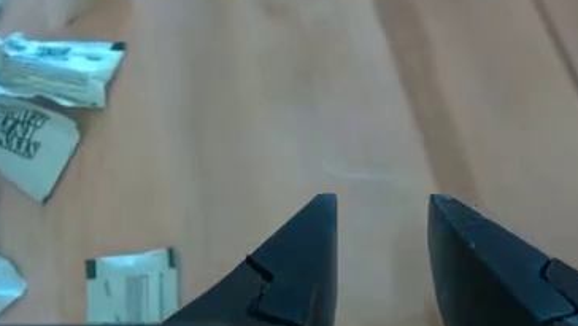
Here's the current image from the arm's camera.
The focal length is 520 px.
Euclidean the scattered packets at (40, 89)–pixel (24, 10): 5.3 cm
pixel (61, 225) → pixel (240, 298) length: 14.6 cm
line length pixel (399, 121) to pixel (278, 123): 3.9 cm
